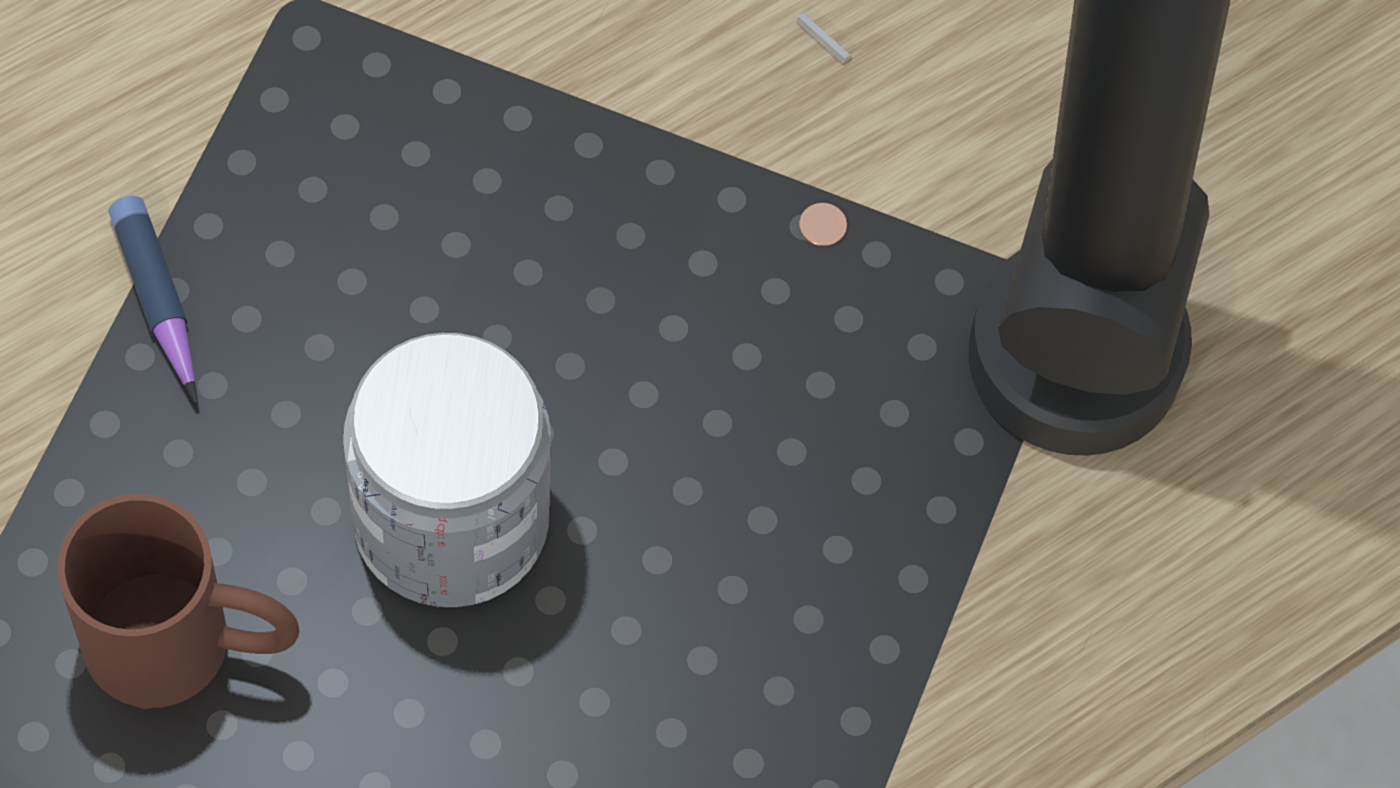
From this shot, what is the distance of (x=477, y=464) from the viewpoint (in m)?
1.493

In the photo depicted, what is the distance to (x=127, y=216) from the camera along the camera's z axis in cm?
164.3

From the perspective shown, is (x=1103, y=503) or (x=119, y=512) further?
(x=1103, y=503)

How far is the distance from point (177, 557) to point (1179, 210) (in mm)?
466

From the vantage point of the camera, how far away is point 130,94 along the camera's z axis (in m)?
1.689

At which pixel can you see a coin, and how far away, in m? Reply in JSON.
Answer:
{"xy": [823, 224], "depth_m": 1.675}

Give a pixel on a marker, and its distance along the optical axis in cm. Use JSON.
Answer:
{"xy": [153, 284], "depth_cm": 162.9}

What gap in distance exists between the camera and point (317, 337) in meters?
1.641

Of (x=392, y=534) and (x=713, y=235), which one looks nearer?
(x=392, y=534)

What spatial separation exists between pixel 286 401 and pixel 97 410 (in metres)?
0.087

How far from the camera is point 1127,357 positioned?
5.063ft

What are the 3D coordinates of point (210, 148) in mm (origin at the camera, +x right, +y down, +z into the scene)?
(-234, -117, 1679)

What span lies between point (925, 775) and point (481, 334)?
294 millimetres

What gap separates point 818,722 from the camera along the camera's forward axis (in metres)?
1.574

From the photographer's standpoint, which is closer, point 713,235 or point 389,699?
point 389,699

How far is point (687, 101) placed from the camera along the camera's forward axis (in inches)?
67.01

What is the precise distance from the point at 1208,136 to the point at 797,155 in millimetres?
201

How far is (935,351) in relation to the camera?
1.653 metres

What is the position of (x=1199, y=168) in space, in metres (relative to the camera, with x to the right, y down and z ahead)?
(0.242, -0.109, 1.700)
